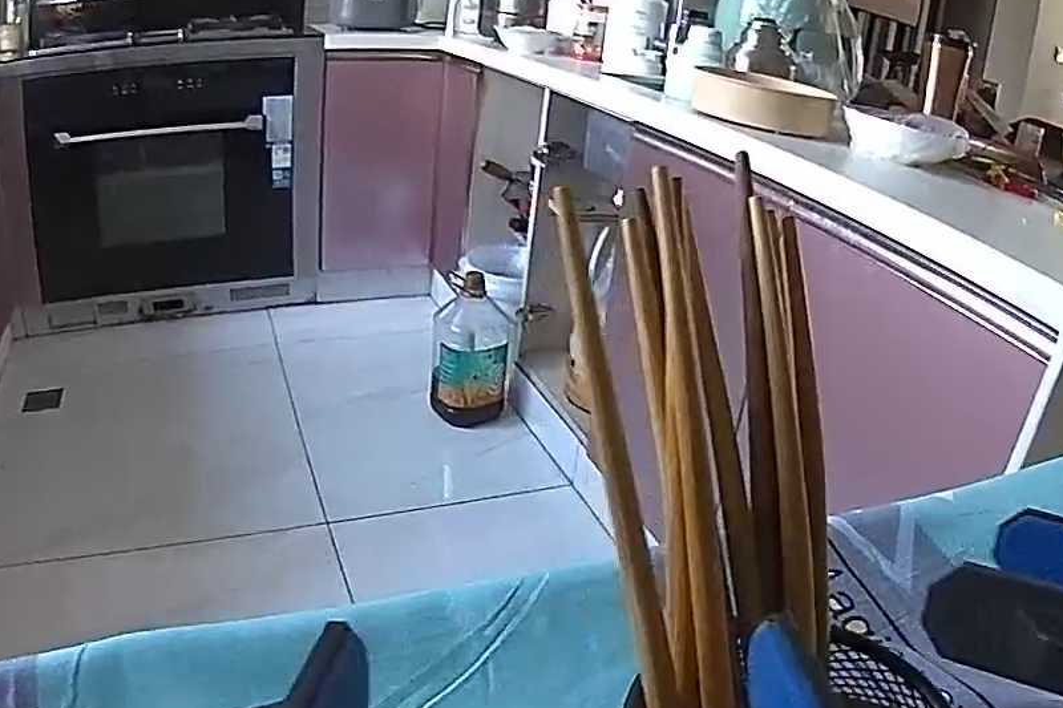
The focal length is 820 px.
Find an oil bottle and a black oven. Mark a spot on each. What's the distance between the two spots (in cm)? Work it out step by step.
Oil bottle: at (469, 360), depth ~ 187.2 cm
Black oven: at (170, 181), depth ~ 204.3 cm
Difference in the image plane ~ 103.3 cm
Depth difference = 204.3 - 187.2 = 17.1 cm
Total distance = sqrt(difference in the image plane**2 + depth difference**2) = sqrt(103.3**2 + 17.1**2) = 104.7 cm
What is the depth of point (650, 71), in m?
1.605
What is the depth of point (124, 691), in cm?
29.3
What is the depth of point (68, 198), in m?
1.923
